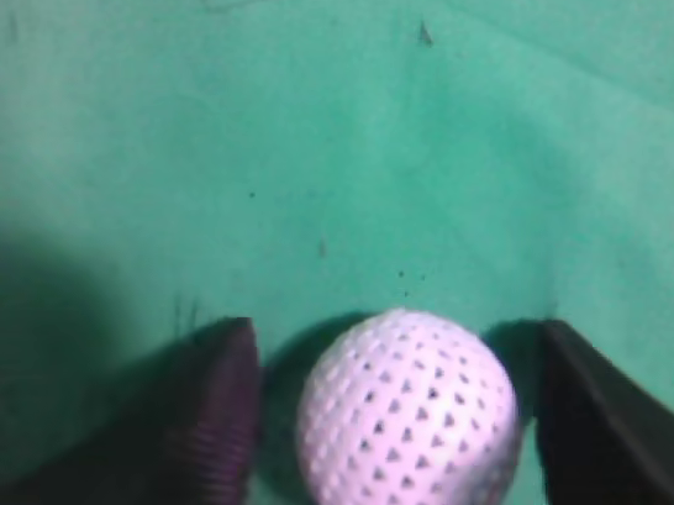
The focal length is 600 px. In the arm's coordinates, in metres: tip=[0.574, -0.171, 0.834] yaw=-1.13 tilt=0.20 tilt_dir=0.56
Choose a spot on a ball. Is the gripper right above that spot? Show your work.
Ball: at (409, 414)
Going straight down, the gripper lands at: (391, 313)
Error right in the picture: about 0.003 m
Error up in the picture: about -0.006 m
Picture right, in the arm's axes = (cos(yaw), sin(yaw)) = (cos(-1.13), sin(-1.13)) = (0.427, -0.904)
Picture up, in the arm's axes = (-sin(yaw), cos(yaw)) = (0.904, 0.427)
Move = error right * picture right + error up * picture up = 0.003 * (0.427, -0.904) + (-0.006) * (0.904, 0.427) = (-0.004, -0.005) m
Goal = tip + move = (0.574, -0.171) + (-0.004, -0.005) = (0.570, -0.176) m
Length of the move = sqrt((-0.004)^2 + (-0.005)^2) = 0.006 m
Lined up (within 0.02 m)? 0.006 < 0.02, so yes
